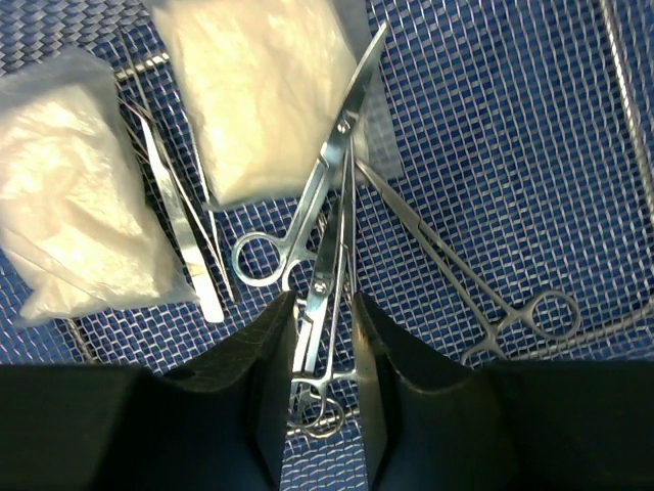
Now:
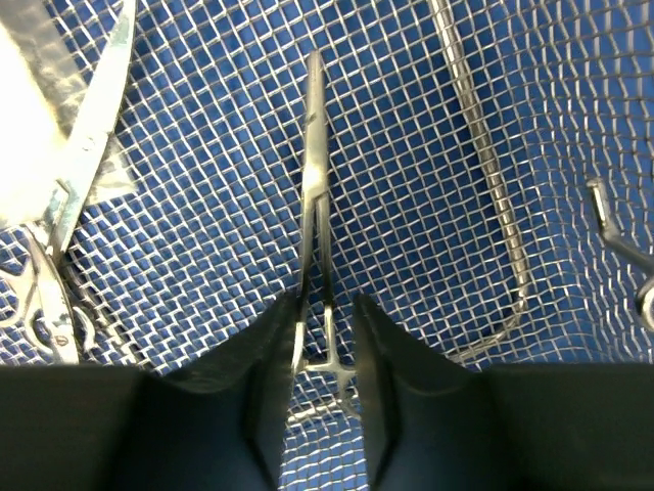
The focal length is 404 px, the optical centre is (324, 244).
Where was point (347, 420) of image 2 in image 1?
hidden
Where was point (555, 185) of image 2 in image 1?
out of view
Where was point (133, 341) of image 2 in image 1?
hidden
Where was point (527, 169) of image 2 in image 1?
out of view
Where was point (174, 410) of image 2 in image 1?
on the gripper
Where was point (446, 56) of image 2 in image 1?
[625, 101]
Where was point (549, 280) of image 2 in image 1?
out of view
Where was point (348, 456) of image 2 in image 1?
hidden
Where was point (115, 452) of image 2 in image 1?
on the gripper
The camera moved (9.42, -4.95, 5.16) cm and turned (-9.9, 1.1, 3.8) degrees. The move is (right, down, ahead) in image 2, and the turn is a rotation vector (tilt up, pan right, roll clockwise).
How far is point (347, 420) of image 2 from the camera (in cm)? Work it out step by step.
Same point in image 1: hidden, so can't triangulate
Depth by eye ≈ 17.2 cm
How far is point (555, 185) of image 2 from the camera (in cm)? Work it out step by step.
Same point in image 1: out of view, so can't triangulate
Depth by eye ≈ 13.3 cm
